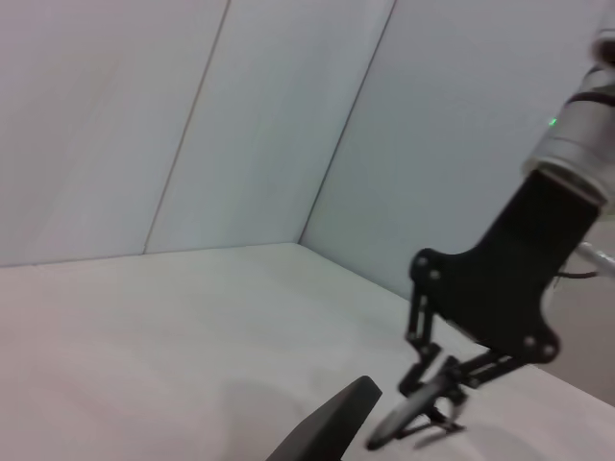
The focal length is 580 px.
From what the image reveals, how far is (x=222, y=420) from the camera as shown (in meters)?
0.412

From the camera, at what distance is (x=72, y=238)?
1.789 ft

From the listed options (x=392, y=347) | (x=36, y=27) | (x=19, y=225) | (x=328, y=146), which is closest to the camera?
(x=36, y=27)

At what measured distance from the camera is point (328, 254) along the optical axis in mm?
969

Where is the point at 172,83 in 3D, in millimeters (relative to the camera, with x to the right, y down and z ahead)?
(-123, -145, 564)

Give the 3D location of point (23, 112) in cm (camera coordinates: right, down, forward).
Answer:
(-20.8, -9.1, 44.3)

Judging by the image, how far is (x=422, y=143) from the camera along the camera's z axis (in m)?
0.892

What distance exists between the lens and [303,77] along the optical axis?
76.4cm

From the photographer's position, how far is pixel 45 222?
509 millimetres

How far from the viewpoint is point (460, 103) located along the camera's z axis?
86.6 centimetres

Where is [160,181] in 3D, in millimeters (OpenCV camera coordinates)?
(-147, -54, 615)

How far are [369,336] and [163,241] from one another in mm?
263

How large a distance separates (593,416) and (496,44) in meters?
0.517

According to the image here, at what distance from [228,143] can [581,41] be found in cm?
50.2

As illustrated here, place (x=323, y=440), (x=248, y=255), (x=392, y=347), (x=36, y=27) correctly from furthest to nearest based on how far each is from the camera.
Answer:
(x=248, y=255) > (x=392, y=347) > (x=36, y=27) > (x=323, y=440)

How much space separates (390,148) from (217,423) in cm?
60.6

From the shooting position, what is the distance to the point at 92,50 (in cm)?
47.0

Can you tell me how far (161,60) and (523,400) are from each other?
0.546 m

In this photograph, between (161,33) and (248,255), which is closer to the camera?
(161,33)

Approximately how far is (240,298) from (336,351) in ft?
0.396

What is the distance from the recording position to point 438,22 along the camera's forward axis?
876 mm

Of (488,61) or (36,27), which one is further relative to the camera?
(488,61)

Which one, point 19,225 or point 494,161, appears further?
point 494,161
